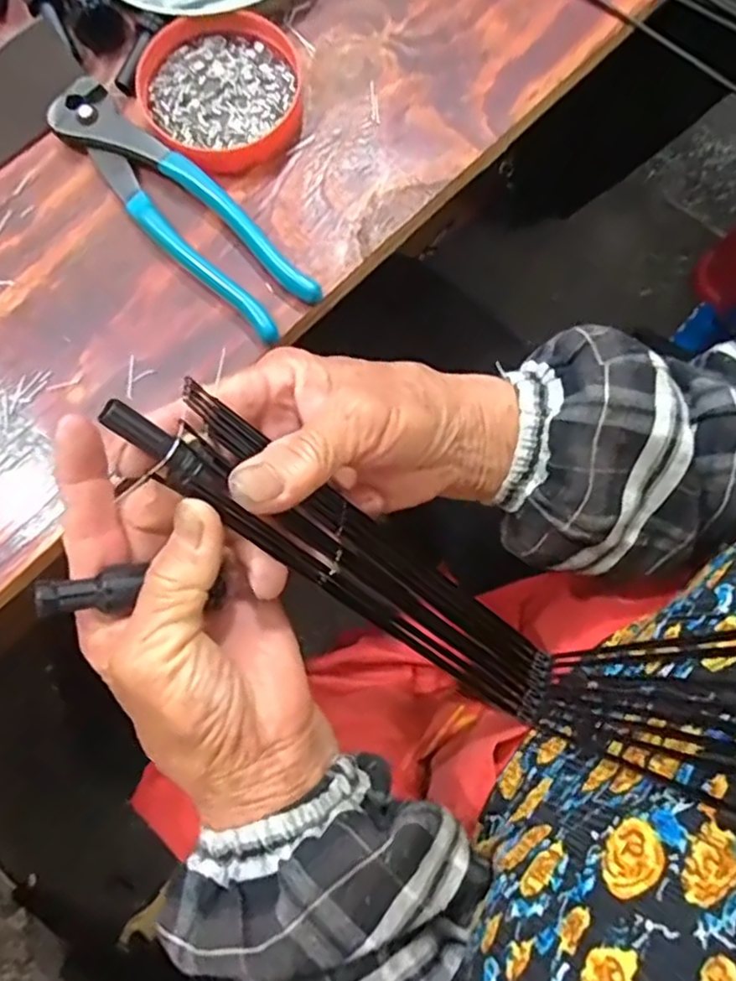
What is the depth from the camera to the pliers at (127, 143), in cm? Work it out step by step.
Edges: (50, 105), (279, 334)
Physical size across the view: about 15.8 cm
Size in pixels = sqrt((279 - 50)^2 + (334 - 105)^2) = 324 px
Focal length: about 670 px
Distance = focal length * physical size / size in pixels = 670 * 15.8 / 324 = 32.7 cm
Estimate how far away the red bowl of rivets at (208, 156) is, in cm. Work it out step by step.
Edges: (134, 92), (302, 92)
Physical size across the view: about 8.5 cm
Size in pixels = 302 - 134 = 168 px
Distance = focal length * physical size / size in pixels = 670 * 8.5 / 168 = 33.9 cm
